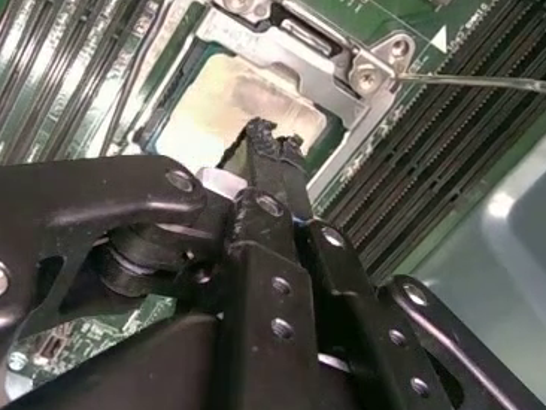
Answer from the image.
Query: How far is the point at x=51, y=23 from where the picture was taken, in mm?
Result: 164 mm or so.
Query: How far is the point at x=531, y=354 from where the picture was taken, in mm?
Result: 177 mm or so.
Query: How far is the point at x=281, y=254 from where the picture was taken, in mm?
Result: 107 mm or so.
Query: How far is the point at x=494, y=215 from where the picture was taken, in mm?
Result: 214 mm or so.
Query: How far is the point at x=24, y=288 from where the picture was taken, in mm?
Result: 69 mm or so.
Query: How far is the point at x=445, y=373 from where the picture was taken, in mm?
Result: 109 mm or so.
